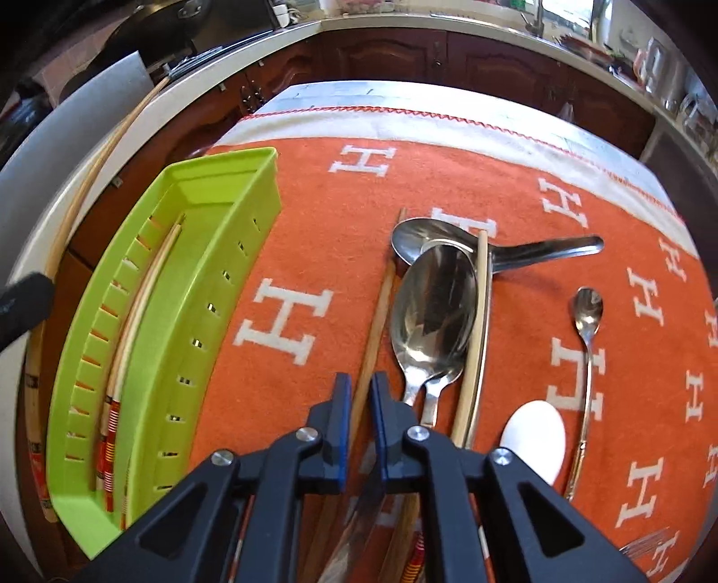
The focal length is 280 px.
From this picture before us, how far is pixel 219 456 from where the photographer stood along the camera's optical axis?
0.066 metres

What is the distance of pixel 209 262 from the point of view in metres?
0.117

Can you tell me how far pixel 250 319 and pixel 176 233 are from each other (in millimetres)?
116

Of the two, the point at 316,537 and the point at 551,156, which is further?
the point at 551,156

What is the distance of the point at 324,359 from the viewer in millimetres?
136

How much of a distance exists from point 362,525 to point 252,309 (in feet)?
0.425

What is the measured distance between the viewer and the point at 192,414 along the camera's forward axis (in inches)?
4.72

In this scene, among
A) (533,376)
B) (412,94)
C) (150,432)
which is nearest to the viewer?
(150,432)

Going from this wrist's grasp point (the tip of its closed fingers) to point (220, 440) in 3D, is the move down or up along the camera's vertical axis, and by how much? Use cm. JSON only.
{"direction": "down", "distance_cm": 3.3}

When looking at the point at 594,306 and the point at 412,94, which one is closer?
the point at 594,306

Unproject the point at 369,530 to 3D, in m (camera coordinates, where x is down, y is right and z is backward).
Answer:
(0.101, 0.005, -0.096)

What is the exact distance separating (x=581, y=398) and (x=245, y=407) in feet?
0.604

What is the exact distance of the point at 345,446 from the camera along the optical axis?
79 mm

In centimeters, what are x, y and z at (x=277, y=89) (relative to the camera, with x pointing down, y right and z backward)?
(-47.1, -17.6, -42.6)

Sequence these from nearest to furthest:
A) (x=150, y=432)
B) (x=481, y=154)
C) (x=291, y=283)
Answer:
1. (x=150, y=432)
2. (x=291, y=283)
3. (x=481, y=154)

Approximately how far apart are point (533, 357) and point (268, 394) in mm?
141

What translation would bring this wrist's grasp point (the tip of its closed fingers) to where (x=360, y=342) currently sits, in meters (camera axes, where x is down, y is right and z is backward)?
(-0.020, -0.001, -0.009)

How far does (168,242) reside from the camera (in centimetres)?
17.9

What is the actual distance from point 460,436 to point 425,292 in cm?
6.7

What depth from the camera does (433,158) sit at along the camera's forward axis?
0.653 ft

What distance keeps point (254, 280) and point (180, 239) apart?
93mm

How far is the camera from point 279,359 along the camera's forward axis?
138 mm

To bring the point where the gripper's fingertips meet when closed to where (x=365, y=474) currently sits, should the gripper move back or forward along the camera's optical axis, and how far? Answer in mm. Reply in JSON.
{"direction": "back", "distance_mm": 20}

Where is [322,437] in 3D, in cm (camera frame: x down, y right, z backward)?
(4.1, -1.2, -8.1)

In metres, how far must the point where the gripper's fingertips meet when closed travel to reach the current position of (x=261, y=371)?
0.054

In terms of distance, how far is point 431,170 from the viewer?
192 millimetres

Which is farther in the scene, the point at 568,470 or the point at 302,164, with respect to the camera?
the point at 302,164
